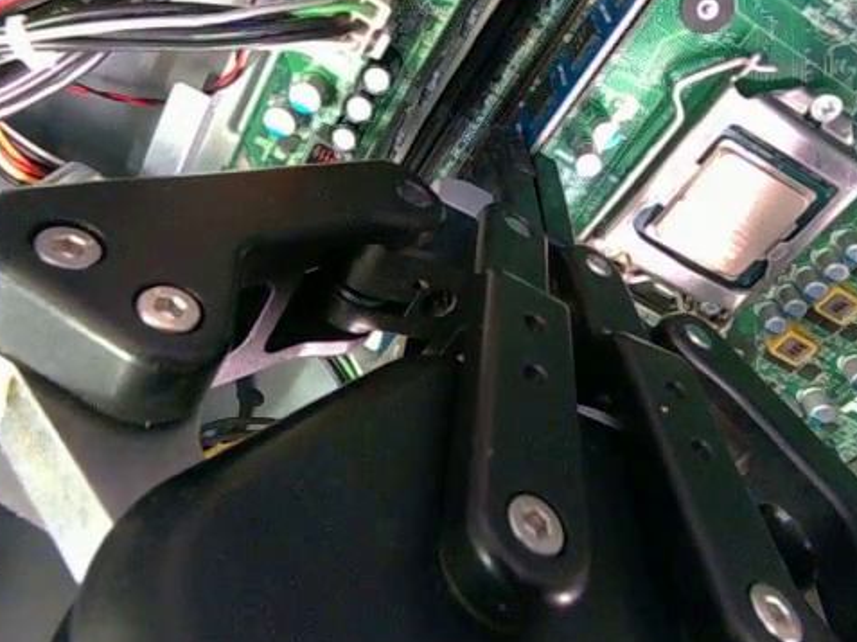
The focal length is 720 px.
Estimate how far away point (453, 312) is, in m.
0.114
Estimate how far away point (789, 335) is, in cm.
20.0
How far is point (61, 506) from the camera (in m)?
0.069
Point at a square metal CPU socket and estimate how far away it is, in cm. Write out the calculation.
Position in the image: (715, 222)
Endpoints: (657, 278), (812, 123)
Size in pixels = √((812 − 657)² + (278 − 123)²) = 219 px
Real size ≈ 5.5 cm
Distance from the camera = focal length × real size / size in pixels = 720 × 5.5 / 219 = 18.1 cm
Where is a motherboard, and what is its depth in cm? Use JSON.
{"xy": [771, 69], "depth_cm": 16.4}
